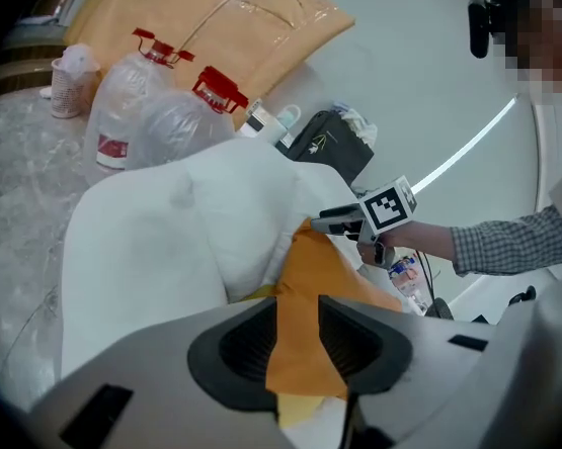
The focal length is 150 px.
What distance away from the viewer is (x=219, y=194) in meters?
0.23

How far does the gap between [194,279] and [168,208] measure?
101 mm

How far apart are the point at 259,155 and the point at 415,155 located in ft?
3.07

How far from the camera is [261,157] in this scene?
0.904ft

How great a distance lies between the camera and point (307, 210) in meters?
0.39

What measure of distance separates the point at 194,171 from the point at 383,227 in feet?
0.96

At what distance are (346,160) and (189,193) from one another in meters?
0.64

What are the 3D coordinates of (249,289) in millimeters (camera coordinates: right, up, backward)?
(-75, -152, -341)

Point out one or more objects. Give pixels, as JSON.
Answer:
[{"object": "cardboard sheet", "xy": [224, 19]}]

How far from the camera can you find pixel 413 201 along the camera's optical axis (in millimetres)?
188

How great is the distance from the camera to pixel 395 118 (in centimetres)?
56.9

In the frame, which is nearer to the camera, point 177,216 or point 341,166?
point 177,216

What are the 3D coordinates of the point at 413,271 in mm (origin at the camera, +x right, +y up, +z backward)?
(887, -323, -792)

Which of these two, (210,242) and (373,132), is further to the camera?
(373,132)

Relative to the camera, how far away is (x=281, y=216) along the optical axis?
351mm

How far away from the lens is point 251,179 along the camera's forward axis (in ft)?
0.85

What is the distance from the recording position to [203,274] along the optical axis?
208 mm

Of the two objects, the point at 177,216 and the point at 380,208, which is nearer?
the point at 177,216
